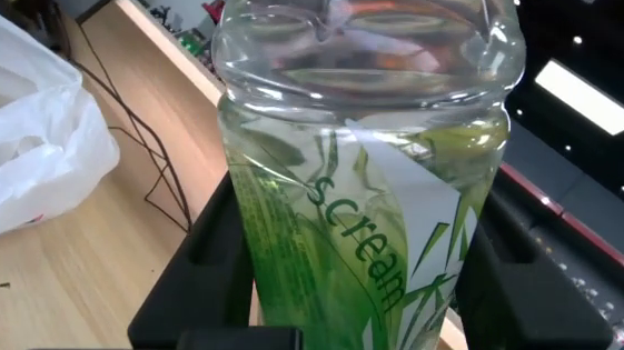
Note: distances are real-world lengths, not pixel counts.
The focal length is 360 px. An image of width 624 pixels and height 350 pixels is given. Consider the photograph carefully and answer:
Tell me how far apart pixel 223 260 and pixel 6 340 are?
0.24 meters

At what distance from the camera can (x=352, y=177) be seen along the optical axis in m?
0.07

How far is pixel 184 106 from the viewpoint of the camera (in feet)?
2.07

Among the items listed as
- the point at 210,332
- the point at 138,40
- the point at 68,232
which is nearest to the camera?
the point at 210,332

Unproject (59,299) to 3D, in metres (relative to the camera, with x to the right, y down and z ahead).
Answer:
(-0.190, 0.094, 0.283)

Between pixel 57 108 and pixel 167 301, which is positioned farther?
pixel 57 108

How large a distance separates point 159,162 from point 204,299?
0.57m

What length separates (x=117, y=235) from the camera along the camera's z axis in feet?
1.31

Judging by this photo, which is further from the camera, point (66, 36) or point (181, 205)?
point (66, 36)

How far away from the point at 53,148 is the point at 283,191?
0.30 metres

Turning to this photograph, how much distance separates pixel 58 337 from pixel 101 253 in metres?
0.11

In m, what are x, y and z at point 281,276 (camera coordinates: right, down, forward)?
(-0.007, 0.024, 0.086)

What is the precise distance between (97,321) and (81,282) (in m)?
0.04

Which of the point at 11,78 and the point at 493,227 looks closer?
the point at 493,227

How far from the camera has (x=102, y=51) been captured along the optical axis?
0.69 m

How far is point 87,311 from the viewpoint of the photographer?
11.44 inches

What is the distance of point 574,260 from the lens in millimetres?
2042

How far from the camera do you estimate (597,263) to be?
2.08 m

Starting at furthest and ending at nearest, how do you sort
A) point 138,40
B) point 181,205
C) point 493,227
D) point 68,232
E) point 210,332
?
point 138,40 > point 181,205 > point 68,232 > point 493,227 > point 210,332

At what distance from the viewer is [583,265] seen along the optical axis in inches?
80.32

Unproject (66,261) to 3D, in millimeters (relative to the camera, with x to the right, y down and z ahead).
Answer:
(-208, 73, 316)

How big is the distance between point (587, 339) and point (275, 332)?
5.5 centimetres

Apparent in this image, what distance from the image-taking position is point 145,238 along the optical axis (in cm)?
43.4
